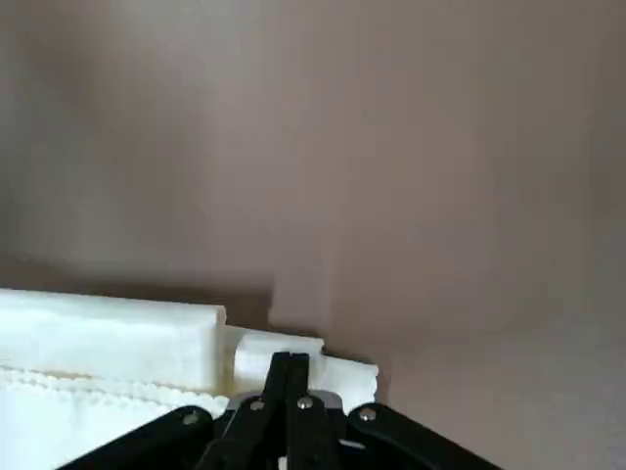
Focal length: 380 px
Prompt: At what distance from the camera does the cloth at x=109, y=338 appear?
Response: 154mm

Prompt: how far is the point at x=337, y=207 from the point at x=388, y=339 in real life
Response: 60mm

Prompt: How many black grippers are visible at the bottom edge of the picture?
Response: One gripper

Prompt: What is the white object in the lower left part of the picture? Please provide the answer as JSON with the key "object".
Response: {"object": "folded white cloth"}

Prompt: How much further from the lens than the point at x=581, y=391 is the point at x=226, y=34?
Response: 33mm

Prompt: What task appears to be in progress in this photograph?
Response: Handling or folding a cloth

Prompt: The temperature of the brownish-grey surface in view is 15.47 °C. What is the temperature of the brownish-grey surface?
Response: The temperature of the brownish-grey surface is 15.47 °C.

